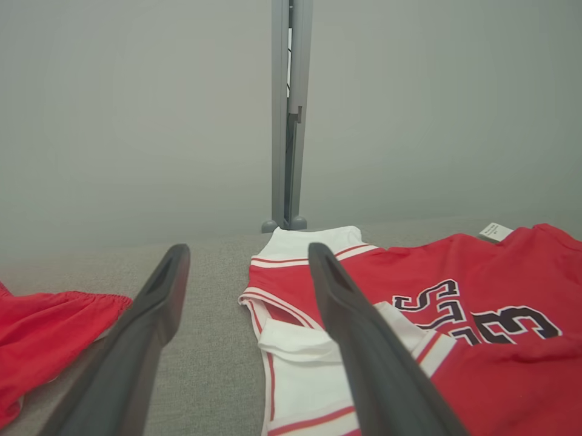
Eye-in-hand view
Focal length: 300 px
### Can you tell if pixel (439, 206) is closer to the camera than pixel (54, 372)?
No.

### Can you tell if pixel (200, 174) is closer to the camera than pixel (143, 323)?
No.

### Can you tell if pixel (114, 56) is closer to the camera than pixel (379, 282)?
No.

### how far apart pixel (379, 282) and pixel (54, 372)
Approximately 12.1 in.

